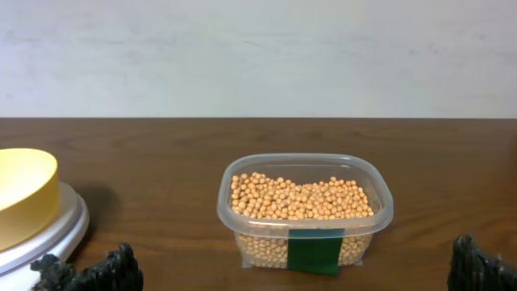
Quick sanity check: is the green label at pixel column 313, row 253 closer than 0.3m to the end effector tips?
yes
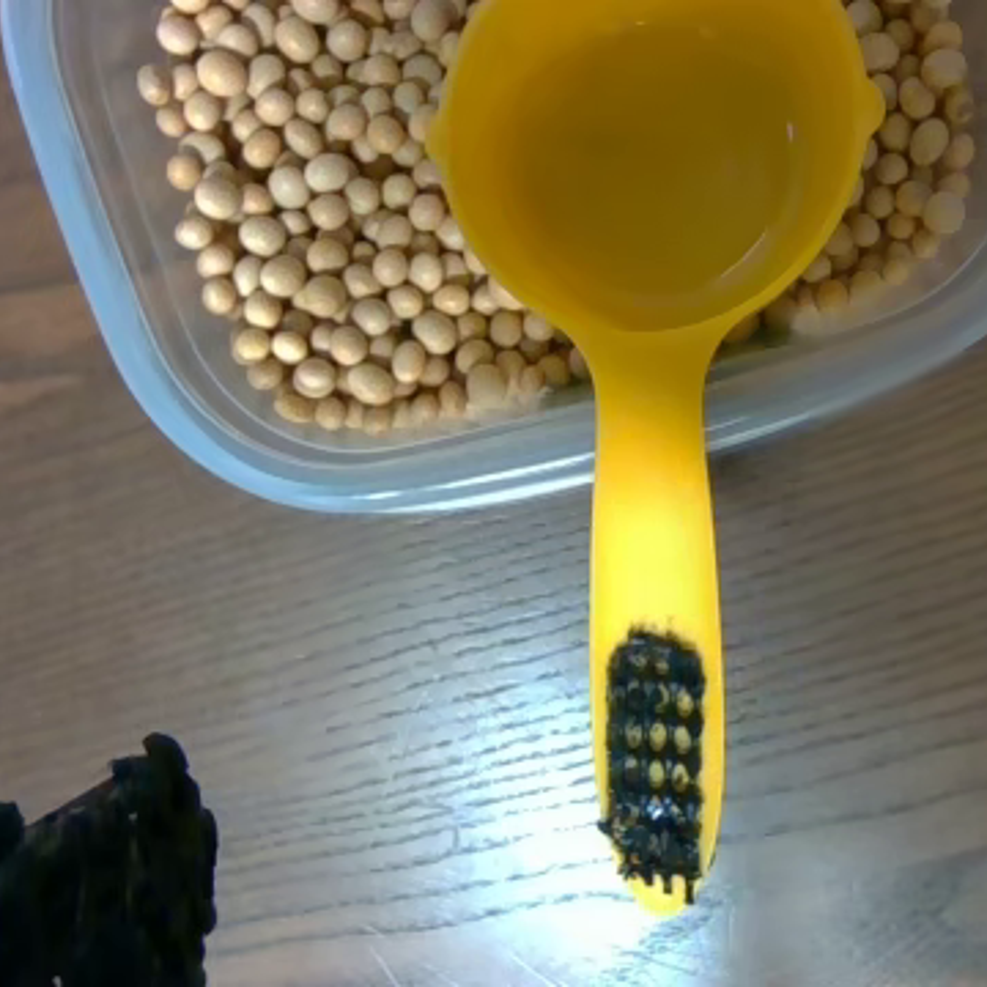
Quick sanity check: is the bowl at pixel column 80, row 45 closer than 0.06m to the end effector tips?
no
